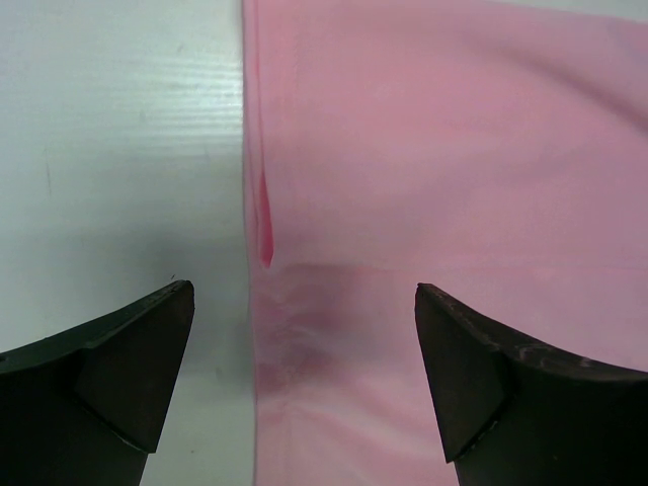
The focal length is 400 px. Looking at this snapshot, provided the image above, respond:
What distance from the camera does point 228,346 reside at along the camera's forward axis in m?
0.213

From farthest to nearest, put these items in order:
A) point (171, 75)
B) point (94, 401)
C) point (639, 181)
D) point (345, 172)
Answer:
point (639, 181) > point (345, 172) > point (171, 75) > point (94, 401)

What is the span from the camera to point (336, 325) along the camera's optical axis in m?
0.219

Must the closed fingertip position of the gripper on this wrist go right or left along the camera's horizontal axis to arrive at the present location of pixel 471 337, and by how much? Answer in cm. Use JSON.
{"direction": "right", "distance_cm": 4.2}

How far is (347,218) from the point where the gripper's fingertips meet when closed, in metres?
0.068

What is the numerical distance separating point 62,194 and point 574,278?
0.283 metres

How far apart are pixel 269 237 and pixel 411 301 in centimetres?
8.8

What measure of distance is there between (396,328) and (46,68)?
0.211 m

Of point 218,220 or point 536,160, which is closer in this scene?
point 218,220

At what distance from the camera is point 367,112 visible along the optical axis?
0.640ft

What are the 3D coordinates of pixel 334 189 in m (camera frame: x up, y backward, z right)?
(0.029, -0.201, 0.009)

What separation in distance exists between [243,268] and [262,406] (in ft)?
0.271

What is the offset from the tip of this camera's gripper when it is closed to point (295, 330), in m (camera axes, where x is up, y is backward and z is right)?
(-0.029, -0.067, -0.006)

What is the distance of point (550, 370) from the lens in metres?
0.068

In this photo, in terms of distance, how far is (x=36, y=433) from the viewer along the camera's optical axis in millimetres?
69

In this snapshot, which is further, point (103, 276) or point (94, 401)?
point (103, 276)

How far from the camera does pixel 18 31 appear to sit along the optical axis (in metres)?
0.163

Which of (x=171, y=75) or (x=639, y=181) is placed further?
(x=639, y=181)

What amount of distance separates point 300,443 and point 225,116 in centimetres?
18.8

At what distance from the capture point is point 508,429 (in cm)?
7.6

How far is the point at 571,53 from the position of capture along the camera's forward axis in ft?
0.671

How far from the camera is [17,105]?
16.9 centimetres

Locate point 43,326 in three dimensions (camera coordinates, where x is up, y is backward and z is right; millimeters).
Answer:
(-39, -193, -134)

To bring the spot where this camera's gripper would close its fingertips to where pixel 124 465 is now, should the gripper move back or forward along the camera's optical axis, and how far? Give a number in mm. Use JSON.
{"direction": "back", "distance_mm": 51}

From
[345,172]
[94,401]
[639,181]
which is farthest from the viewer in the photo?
[639,181]

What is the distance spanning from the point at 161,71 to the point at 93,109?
0.034 metres

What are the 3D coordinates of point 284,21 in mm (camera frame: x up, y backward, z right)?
(102, -179, -15)
